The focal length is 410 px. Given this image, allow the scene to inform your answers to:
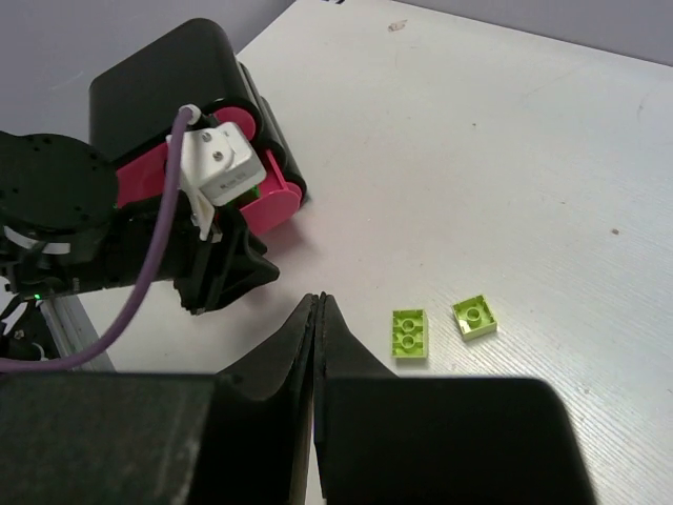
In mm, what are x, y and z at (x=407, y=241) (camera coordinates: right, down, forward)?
(80, -20, 466)

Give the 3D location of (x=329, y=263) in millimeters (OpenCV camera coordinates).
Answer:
(-8, 6, 486)

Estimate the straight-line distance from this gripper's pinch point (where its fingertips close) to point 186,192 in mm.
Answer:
161

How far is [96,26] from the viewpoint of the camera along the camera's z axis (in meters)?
0.65

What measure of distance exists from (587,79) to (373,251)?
0.33 metres

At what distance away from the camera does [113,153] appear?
16.17 inches

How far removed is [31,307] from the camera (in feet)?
2.02

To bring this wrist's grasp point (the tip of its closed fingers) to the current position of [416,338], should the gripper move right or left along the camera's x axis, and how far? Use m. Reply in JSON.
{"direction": "right", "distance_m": 0.084}

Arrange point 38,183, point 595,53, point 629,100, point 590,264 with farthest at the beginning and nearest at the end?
point 595,53, point 629,100, point 590,264, point 38,183

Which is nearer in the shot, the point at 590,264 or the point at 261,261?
the point at 261,261

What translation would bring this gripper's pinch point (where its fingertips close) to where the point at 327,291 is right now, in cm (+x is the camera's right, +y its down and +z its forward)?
(-0.4, 2.1, 31.9)

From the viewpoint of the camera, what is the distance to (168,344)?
1.670ft

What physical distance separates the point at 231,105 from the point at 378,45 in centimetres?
35.9

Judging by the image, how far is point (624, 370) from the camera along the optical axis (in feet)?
1.10

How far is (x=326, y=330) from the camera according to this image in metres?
0.11

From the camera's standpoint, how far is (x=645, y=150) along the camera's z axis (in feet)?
1.38

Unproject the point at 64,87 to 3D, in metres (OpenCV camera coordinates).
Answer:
(-0.444, -0.279, 0.665)

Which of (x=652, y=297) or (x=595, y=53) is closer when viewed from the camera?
(x=652, y=297)

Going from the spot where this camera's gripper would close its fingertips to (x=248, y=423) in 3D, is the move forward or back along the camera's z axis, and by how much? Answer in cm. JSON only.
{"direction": "back", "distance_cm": 10.4}

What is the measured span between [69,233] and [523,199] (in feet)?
1.36

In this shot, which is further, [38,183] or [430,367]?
[430,367]

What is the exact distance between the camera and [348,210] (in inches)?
20.27

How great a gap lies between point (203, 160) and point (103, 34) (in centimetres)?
58.6

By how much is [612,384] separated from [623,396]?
0.035 ft

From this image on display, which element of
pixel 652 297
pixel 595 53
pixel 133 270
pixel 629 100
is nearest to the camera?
pixel 133 270

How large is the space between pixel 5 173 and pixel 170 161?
3.35 inches

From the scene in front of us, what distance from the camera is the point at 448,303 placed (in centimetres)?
41.5
